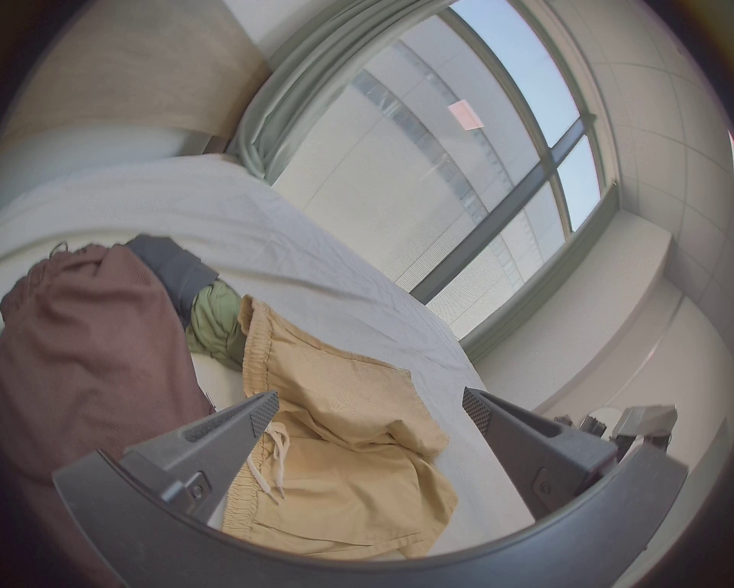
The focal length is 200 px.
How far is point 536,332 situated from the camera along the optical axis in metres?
1.60

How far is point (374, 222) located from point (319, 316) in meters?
0.97

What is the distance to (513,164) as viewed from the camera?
3.721 ft

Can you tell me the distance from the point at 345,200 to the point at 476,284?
1246 mm

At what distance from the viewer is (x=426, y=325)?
1116 mm

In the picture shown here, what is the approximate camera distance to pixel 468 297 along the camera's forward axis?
161.7cm

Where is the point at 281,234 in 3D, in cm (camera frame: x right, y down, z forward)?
(-28.1, -20.0, 61.4)

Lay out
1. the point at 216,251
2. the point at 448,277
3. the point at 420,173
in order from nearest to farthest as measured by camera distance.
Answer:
1. the point at 216,251
2. the point at 420,173
3. the point at 448,277

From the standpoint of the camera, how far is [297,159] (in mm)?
950

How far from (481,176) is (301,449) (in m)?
1.69

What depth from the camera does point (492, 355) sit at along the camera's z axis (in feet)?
6.06

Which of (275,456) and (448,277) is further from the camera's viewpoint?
(448,277)

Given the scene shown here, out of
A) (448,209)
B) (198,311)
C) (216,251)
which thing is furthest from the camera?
(448,209)

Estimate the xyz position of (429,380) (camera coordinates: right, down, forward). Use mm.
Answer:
(213, 289, 619)

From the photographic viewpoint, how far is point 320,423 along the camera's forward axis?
0.21 m

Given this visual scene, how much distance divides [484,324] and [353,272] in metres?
1.50

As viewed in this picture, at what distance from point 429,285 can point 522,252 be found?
3.105 feet

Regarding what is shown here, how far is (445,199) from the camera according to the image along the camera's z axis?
124.3 centimetres

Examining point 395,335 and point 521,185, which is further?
point 521,185

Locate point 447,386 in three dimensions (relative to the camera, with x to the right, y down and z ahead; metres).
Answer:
(0.309, 0.351, 0.680)

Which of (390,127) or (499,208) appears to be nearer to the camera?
(390,127)

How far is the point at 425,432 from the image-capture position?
379 mm

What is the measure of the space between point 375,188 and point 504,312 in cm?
155.0
